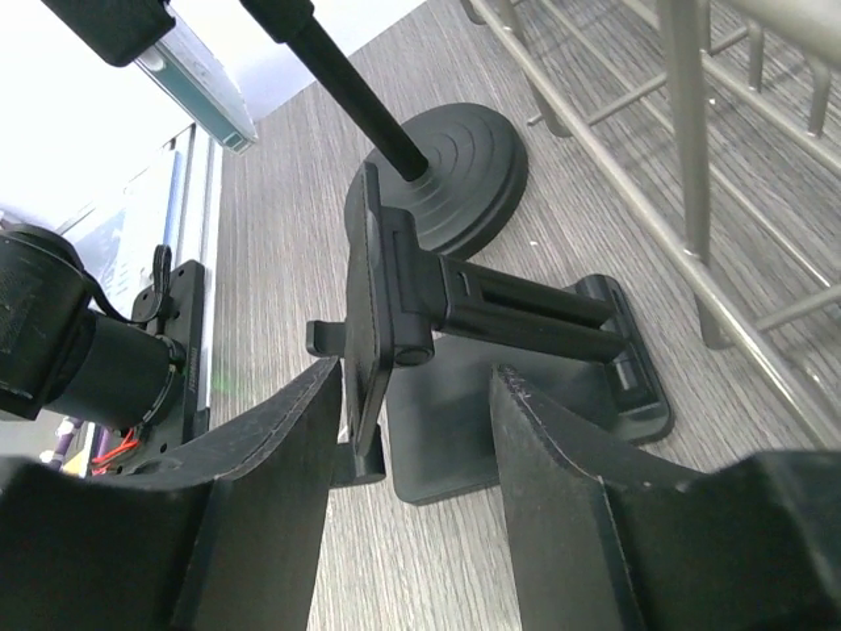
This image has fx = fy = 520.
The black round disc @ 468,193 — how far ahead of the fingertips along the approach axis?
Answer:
12.9 centimeters
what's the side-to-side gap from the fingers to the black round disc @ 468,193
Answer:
Right: 2.5 centimeters
